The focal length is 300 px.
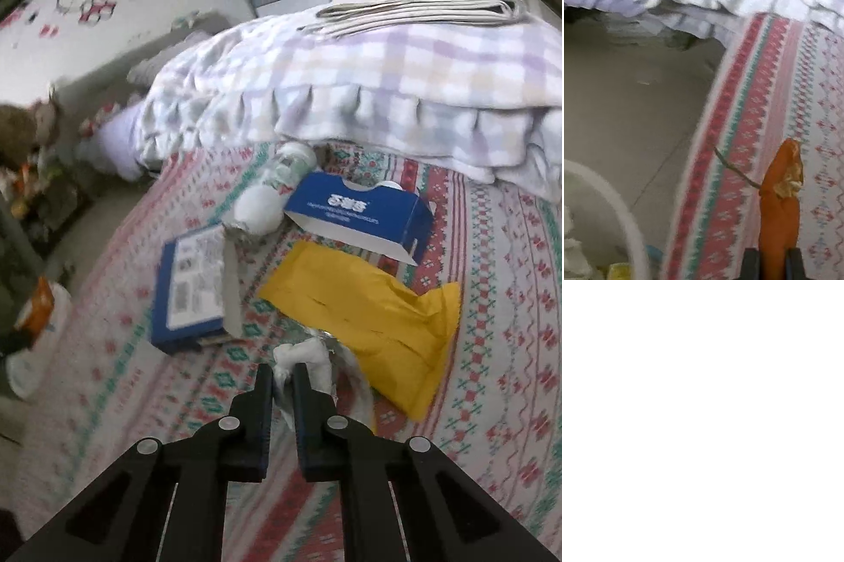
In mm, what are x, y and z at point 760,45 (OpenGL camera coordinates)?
(58, 107, -315)

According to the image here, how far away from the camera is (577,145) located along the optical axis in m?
0.617

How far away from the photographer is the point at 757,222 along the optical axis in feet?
0.596

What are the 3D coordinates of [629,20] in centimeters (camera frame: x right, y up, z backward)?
(-22.5, 34.2, -78.7)

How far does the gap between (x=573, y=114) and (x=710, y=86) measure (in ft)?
1.146

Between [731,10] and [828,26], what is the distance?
131 millimetres

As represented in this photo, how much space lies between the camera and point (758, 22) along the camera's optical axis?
330 millimetres

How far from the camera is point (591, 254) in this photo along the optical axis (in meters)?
0.249

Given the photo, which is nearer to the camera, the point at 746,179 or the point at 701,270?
the point at 701,270

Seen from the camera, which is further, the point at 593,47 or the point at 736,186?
the point at 593,47

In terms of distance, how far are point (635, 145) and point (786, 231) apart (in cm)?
54.1

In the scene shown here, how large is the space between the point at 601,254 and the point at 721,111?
169 millimetres

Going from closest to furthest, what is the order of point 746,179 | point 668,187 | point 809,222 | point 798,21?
point 809,222 < point 746,179 < point 798,21 < point 668,187

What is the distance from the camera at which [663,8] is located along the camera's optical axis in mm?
448

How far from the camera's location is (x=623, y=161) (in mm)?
592

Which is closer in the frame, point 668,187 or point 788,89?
point 788,89

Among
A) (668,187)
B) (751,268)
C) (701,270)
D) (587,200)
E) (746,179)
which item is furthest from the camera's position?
(668,187)

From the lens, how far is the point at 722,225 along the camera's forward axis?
18.0 cm

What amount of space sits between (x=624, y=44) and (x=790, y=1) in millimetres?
638

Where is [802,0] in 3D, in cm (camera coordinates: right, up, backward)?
(11.0, 17.7, -32.4)

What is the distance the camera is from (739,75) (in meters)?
0.278

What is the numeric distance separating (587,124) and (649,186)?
0.234 m

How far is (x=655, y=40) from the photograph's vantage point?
2.741 feet
